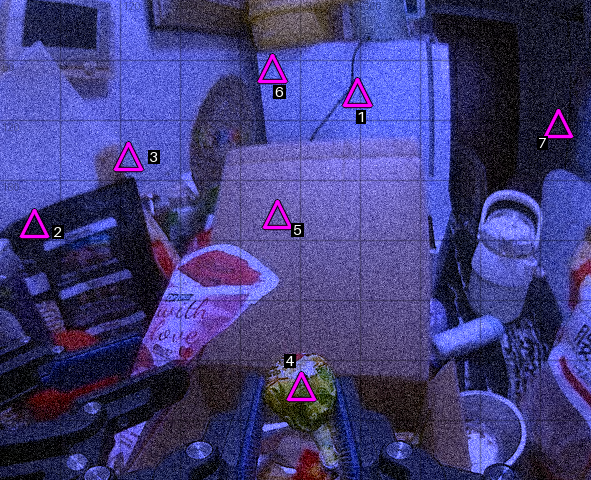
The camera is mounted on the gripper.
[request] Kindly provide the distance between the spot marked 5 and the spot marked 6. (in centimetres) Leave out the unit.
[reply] 68.4
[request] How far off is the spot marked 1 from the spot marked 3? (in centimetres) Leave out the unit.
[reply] 57.5
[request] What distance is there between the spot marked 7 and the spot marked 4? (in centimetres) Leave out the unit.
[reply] 325.0
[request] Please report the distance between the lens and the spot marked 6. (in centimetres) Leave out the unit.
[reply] 87.2
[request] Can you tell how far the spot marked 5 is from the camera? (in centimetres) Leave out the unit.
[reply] 36.3
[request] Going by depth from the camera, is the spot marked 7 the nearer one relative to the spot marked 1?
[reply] nope
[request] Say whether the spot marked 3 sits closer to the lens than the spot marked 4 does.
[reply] nope
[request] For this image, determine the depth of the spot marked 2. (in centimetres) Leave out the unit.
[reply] 27.9
